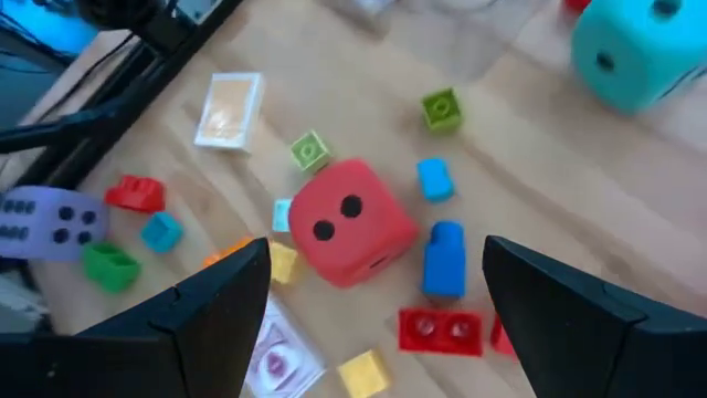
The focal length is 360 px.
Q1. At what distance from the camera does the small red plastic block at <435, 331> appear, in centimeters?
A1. 27.4 cm from the camera.

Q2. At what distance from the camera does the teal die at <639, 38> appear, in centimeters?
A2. 23.5 cm from the camera.

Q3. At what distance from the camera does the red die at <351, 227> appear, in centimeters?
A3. 26.6 cm from the camera.

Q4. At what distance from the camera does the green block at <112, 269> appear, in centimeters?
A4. 39.4 cm from the camera.

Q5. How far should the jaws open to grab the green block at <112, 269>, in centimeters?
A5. 4.3 cm wide.

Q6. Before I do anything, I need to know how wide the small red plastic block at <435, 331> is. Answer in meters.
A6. 0.030 m

